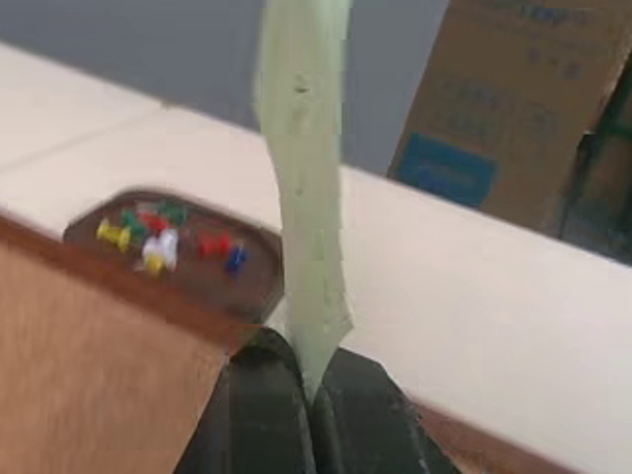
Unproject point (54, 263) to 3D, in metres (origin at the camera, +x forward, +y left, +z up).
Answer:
(0.272, 0.094, -0.010)

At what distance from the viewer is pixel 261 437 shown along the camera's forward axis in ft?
0.226

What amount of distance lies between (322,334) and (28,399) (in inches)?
5.83

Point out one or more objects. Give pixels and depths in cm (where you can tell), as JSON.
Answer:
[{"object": "small brown tray", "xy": [174, 232], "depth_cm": 32.6}, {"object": "green note", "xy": [313, 115]}]

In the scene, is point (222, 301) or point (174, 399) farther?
point (222, 301)

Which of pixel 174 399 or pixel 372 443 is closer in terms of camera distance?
pixel 372 443

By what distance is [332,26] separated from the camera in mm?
83

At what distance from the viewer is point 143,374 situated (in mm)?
231

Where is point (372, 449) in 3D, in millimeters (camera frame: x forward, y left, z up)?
(69, -5, -19)

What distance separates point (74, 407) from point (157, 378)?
0.031 metres

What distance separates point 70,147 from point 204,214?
11.6cm

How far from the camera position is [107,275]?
0.901 feet

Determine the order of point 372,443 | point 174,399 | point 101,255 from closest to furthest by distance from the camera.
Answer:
point 372,443 → point 174,399 → point 101,255

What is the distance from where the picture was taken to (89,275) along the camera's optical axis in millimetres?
272

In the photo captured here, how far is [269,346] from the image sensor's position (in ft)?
0.279

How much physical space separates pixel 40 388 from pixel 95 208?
13.0 cm

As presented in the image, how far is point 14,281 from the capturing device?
0.255 m

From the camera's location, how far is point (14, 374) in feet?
0.692
